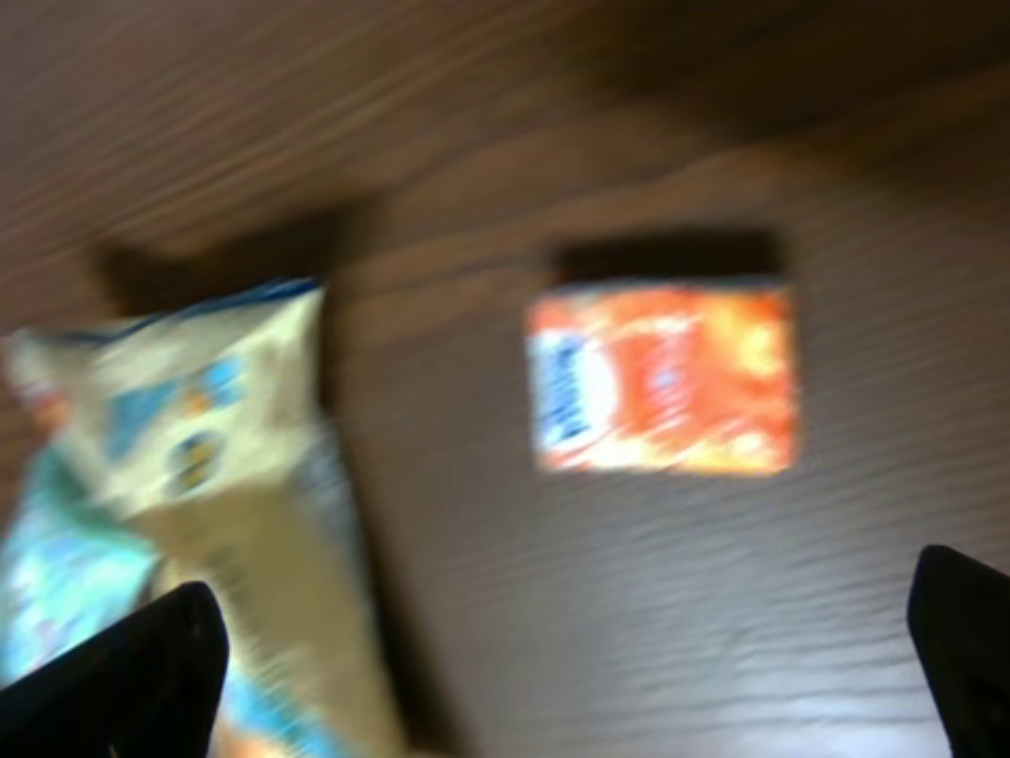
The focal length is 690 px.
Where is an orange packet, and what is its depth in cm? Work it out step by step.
Pixel: (661, 380)
Opposite edges: (662, 285), (662, 468)
Span in the image = 468 - 285 = 183 px
Real span ≈ 5.1 cm
Depth = focal length * real span / span in the image = 690 * 5.1 / 183 = 19.2 cm
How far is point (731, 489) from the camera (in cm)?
21.6
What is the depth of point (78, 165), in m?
0.271
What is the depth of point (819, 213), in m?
0.199
